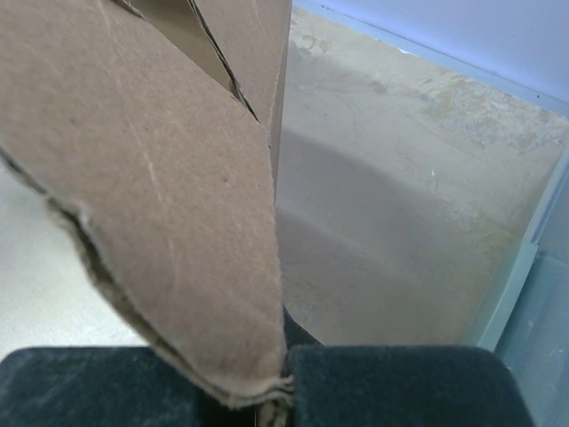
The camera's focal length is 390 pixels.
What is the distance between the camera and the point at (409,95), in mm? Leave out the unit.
487
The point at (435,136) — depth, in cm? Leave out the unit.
45.8
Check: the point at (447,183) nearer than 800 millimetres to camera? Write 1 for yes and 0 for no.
1
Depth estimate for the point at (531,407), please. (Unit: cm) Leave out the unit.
19.7
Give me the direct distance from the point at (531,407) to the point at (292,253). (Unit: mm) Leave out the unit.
254
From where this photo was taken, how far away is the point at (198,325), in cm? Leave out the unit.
6.0
